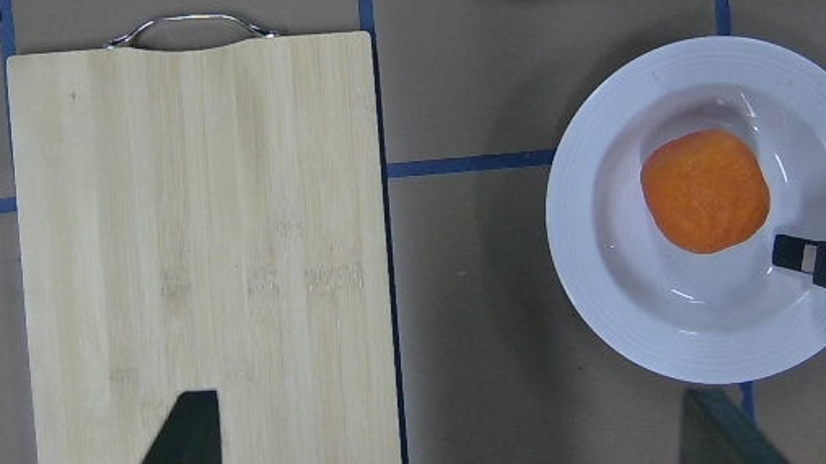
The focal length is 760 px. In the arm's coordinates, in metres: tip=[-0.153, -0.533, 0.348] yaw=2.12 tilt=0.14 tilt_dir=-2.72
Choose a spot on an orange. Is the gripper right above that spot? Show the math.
Orange: pixel (704, 188)
Where the gripper would land: (400, 233)
Offset right in the image ≈ 0.181 m
Offset up in the image ≈ 0.030 m
Image right, in the arm's axes = (cos(yaw), sin(yaw)) = (cos(2.12), sin(2.12)) = (-0.522, 0.853)
Image up, in the arm's axes = (-sin(yaw), cos(yaw)) = (-0.853, -0.522)
Move = offset right * image right + offset up * image up = 0.181 * (-0.522, 0.853) + 0.030 * (-0.853, -0.522) = (-0.120, 0.139) m
Goal = tip + move = (-0.153, -0.533) + (-0.120, 0.139) = (-0.273, -0.394) m
Distance to move = sqrt((-0.120)^2 + 0.139^2) = 0.184 m
Lined up (within 0.02 m)? 0.184 >= 0.02, so no
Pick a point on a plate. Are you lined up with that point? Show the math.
Plate: pixel (719, 318)
Where the gripper would land: (400, 233)
Offset right in the image ≈ 0.210 m
Offset up in the image ≈ -0.059 m
Image right, in the arm's axes = (cos(yaw), sin(yaw)) = (cos(2.12), sin(2.12)) = (-0.522, 0.853)
Image up, in the arm's axes = (-sin(yaw), cos(yaw)) = (-0.853, -0.522)
Move = offset right * image right + offset up * image up = 0.210 * (-0.522, 0.853) + (-0.059) * (-0.853, -0.522) = (-0.059, 0.210) m
Goal = tip + move = (-0.153, -0.533) + (-0.059, 0.210) = (-0.212, -0.323) m
Distance to move = sqrt((-0.059)^2 + 0.210^2) = 0.218 m
Lined up (within 0.02 m)? 0.218 >= 0.02, so no
